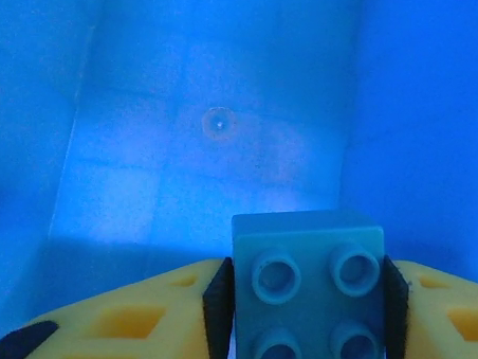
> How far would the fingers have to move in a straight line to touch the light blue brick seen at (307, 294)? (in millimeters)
8 mm
